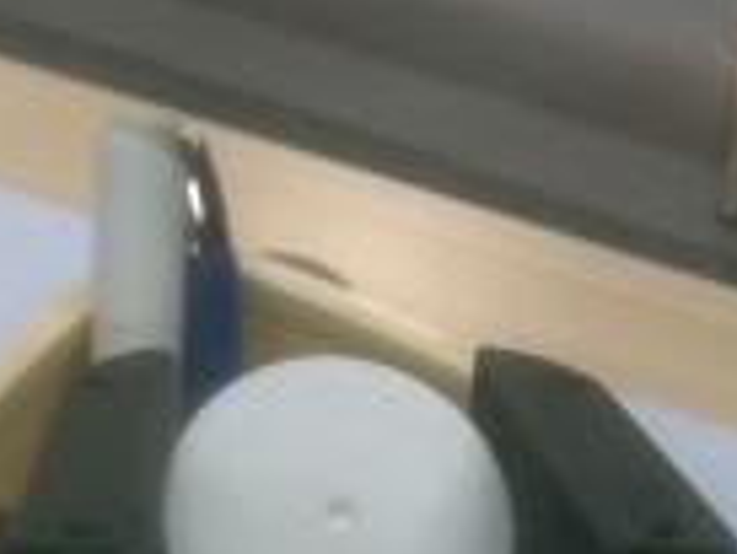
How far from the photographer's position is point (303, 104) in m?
1.678

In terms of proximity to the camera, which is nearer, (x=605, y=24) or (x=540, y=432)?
(x=540, y=432)

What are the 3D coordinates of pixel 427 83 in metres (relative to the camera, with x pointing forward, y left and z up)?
(1.797, -0.082, 0.286)

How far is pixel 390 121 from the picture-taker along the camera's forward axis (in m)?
1.692

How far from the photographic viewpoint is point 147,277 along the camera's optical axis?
146 mm

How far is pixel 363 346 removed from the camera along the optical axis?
174 millimetres

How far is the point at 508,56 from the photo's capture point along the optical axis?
74.82 inches

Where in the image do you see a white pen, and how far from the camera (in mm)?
(142, 228), 144 mm

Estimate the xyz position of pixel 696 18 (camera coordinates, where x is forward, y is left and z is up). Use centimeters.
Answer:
(213.8, -55.5, 44.0)

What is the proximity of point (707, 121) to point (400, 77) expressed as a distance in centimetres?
47.3

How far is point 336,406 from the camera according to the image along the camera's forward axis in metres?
0.094

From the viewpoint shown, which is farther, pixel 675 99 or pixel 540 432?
pixel 675 99

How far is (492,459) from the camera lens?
9.4 cm

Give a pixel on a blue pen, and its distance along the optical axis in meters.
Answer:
[217,298], 0.158 meters

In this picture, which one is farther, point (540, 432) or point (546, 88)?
point (546, 88)

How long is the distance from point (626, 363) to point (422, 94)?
55.55 inches

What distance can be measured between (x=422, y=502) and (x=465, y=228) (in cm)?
33.7

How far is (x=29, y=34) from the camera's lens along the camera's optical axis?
5.473 feet

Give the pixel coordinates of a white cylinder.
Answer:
(336, 502)

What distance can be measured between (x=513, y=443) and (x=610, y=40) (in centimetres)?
199.1
